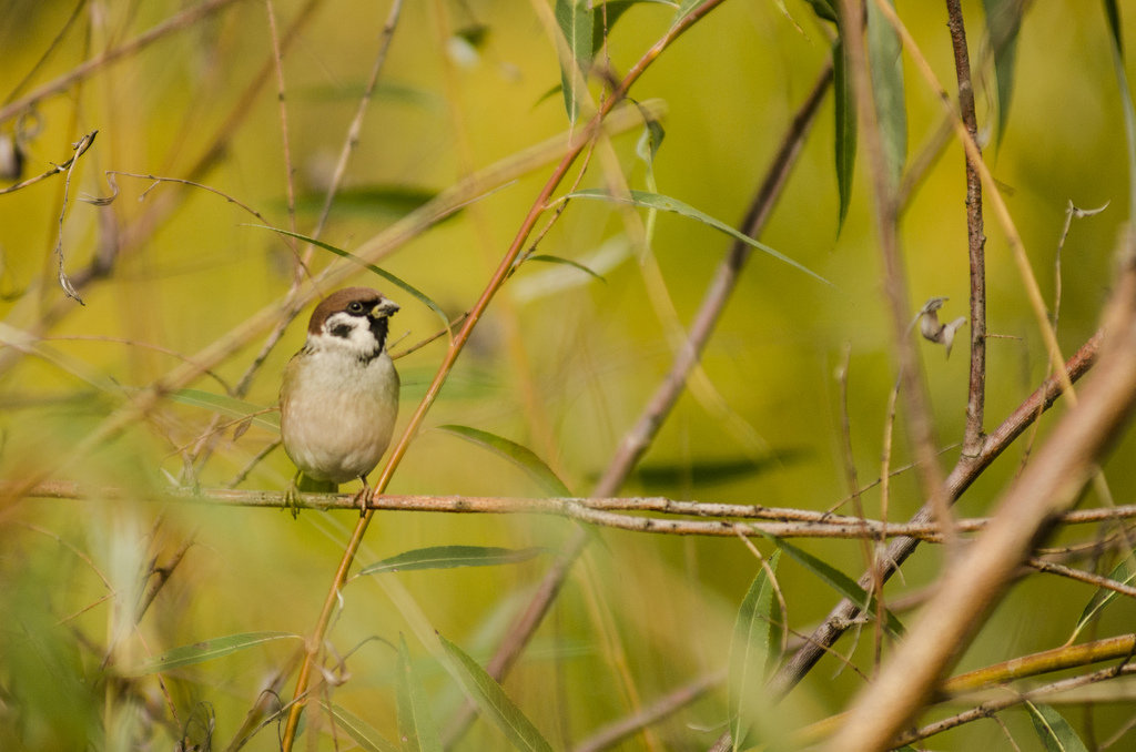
Side to side, the width of the sparrow at pixel <341, 394> is about 47 mm.
